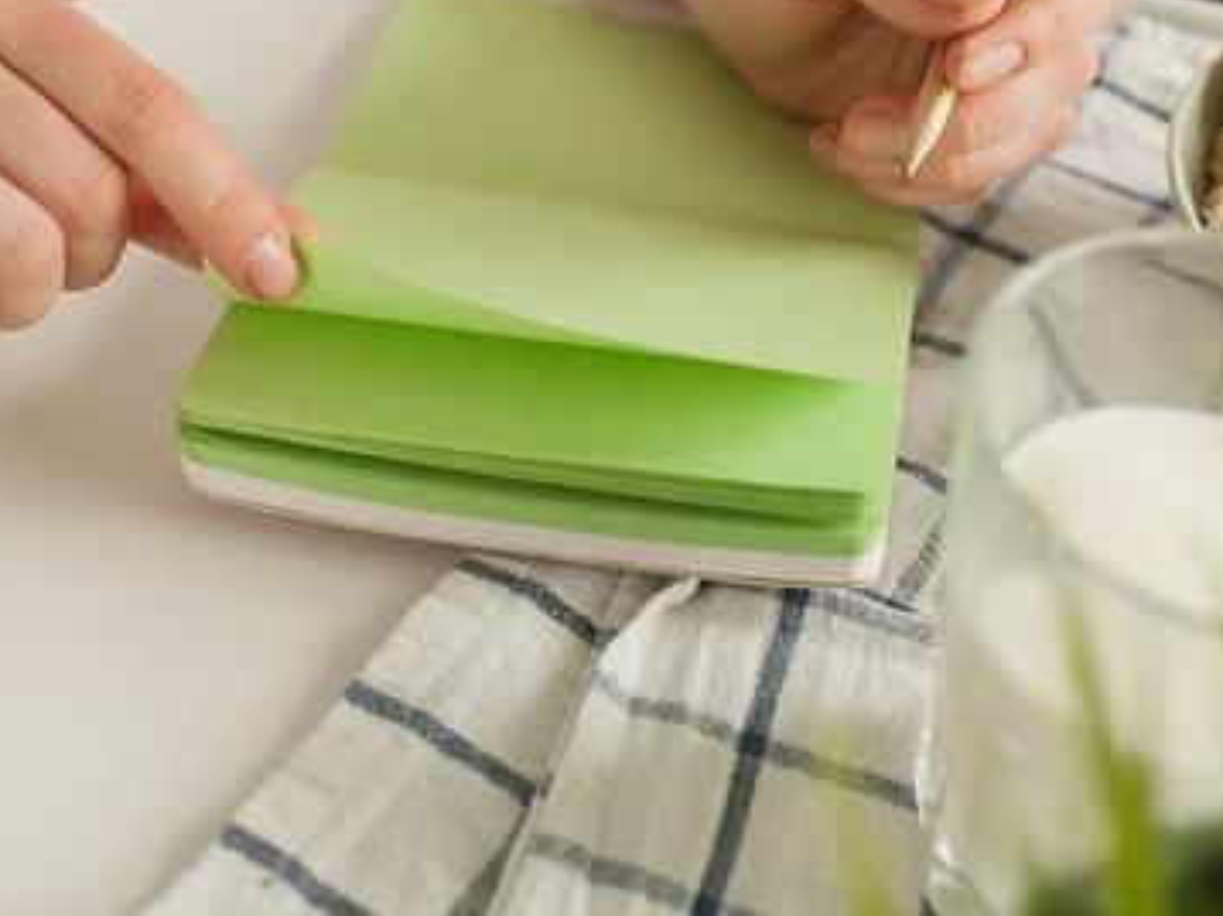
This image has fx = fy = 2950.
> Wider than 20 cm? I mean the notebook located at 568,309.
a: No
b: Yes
a
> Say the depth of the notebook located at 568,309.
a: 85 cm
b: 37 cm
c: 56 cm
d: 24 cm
c
